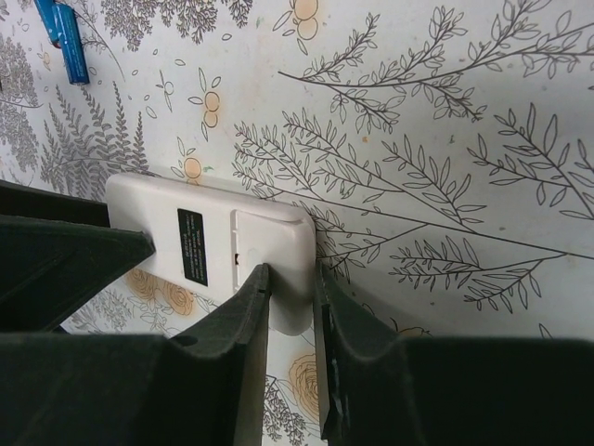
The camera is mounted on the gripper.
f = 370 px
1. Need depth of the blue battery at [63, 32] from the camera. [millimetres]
I'd say 211 millimetres.
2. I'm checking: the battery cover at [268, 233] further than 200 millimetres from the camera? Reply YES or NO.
NO.
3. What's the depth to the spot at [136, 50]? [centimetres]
Its depth is about 19.1 centimetres.
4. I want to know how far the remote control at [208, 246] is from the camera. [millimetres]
About 166 millimetres from the camera.
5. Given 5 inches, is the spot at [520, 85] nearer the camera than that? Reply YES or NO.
YES.
